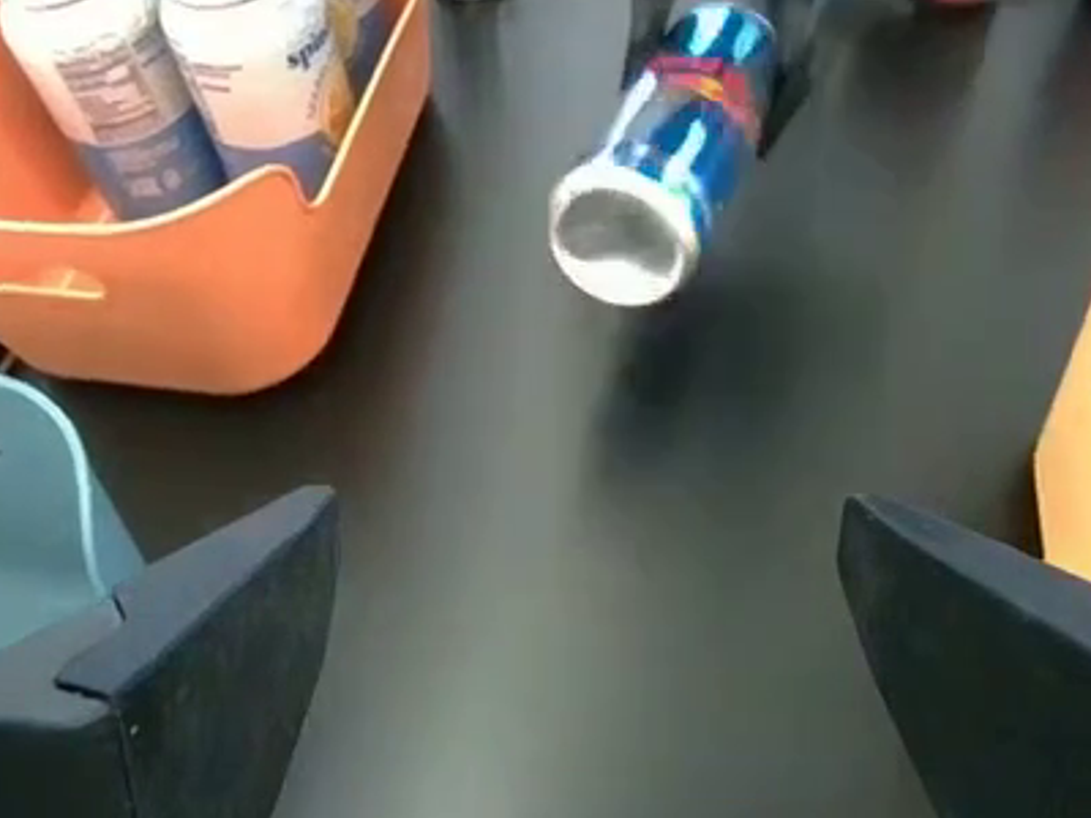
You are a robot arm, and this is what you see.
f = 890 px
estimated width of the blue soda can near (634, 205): 4.9 cm
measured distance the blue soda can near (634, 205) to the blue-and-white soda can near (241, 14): 17.1 cm
